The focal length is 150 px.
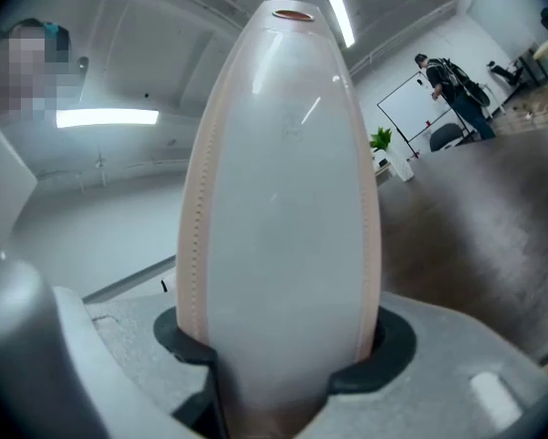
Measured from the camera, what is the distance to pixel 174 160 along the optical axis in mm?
2499

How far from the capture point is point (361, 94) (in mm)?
2519

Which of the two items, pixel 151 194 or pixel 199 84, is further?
pixel 151 194

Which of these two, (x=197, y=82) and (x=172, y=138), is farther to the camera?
(x=172, y=138)

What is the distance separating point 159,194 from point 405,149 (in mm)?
5272

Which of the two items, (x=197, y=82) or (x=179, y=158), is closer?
(x=197, y=82)

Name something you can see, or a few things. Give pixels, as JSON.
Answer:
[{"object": "folder", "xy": [286, 231]}]

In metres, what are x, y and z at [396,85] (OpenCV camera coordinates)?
(2.760, -2.971, 1.980)

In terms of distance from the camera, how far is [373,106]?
248.9cm

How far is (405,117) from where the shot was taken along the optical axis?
176.4 centimetres

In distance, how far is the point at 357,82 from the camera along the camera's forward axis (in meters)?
2.442

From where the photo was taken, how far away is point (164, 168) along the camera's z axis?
2607mm

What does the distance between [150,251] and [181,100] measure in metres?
2.464

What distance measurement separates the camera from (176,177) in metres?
2.862

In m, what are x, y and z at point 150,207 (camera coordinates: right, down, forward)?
(-2.229, -0.173, 2.279)

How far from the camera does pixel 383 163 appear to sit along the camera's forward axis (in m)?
2.287

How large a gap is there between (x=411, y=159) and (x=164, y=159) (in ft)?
16.933

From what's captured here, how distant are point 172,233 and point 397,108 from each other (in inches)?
182.54
